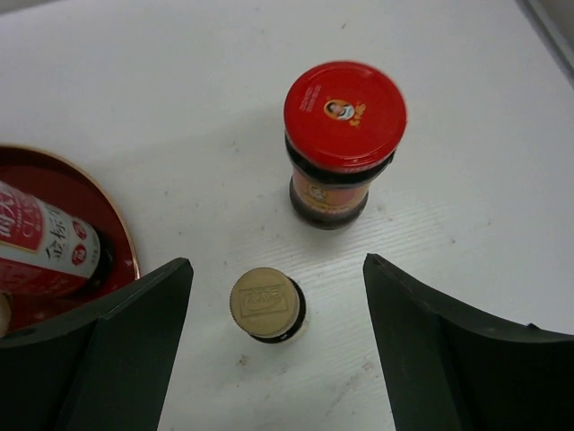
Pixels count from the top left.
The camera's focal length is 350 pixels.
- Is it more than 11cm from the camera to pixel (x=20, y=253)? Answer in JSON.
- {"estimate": true}
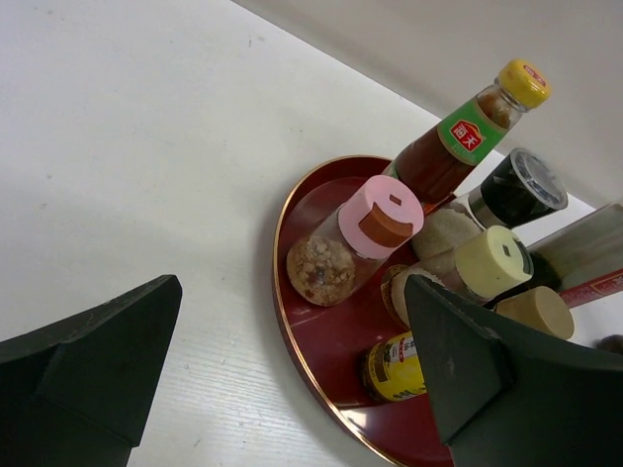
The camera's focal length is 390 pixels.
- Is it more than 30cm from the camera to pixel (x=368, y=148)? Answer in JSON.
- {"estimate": true}
